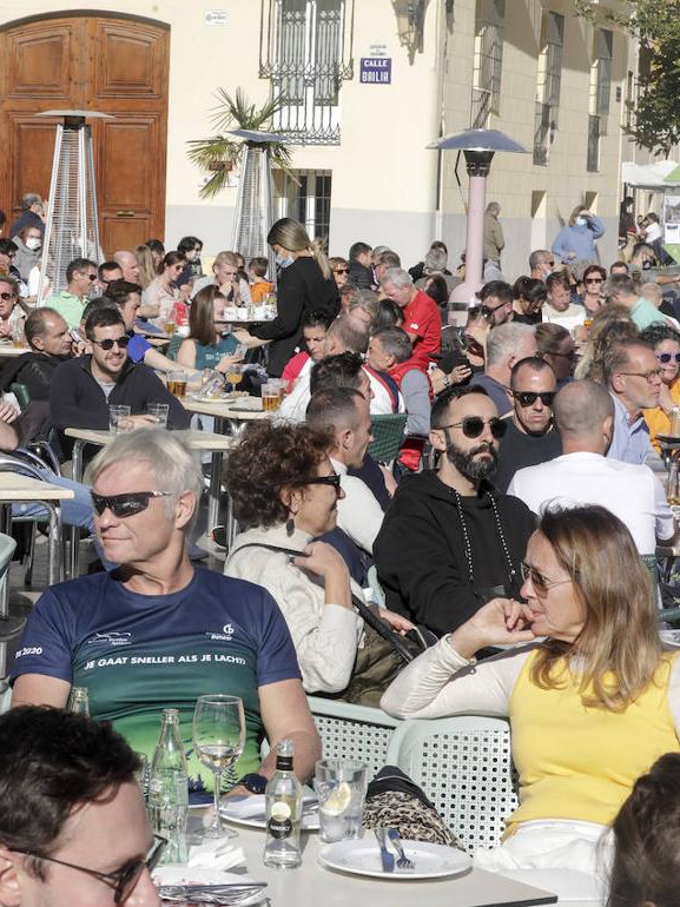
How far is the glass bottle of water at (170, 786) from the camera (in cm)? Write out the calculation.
Edge pixels: (168, 708), (167, 864)
True span ≈ 30.0 cm
Span in pixels = √((168 − 167)² + (864 − 708)²) = 156 px
Focal length ≈ 1860 px
Distance from the camera = focal length × true span / span in pixels = 1860 × 30.0 / 156 = 357.7 cm
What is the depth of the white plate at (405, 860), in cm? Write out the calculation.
Edge pixels: (319, 850), (470, 869)
True span ≈ 28.8 cm
Span in pixels = √((470 − 319)² + (869 − 850)²) = 152 px
Distance from the camera = focal length × true span / span in pixels = 1860 × 28.8 / 152 = 352.4 cm
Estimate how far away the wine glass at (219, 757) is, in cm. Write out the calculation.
Edge pixels: (219, 694), (219, 837)
True span ≈ 29.7 cm
Span in pixels = 837 − 694 = 143 px
Distance from the camera = focal length × true span / span in pixels = 1860 × 29.7 / 143 = 386.3 cm
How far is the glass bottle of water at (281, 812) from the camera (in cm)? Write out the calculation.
Edge pixels: (284, 739), (282, 868)
True span ≈ 24.6 cm
Span in pixels = √((284 − 282)² + (868 − 739)²) = 129 px
Distance from the camera = focal length × true span / span in pixels = 1860 × 24.6 / 129 = 354.7 cm
